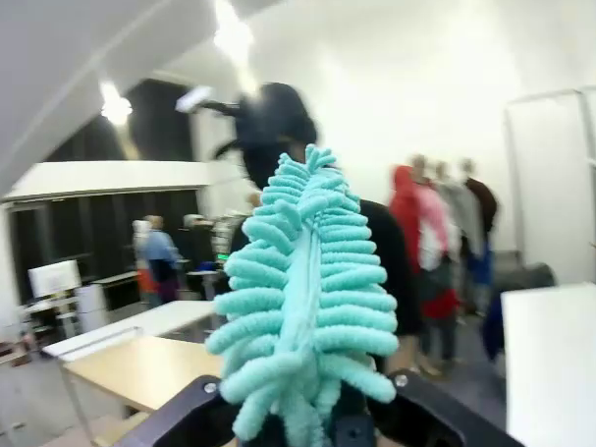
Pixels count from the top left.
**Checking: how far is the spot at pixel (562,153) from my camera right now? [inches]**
around 115.6 in

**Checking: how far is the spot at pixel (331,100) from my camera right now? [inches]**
around 203.6 in

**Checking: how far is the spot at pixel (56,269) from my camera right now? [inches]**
around 178.9 in

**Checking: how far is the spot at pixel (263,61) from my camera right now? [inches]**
around 218.7 in

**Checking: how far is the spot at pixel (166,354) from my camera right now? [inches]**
around 22.1 in

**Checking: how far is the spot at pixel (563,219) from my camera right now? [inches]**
around 118.9 in

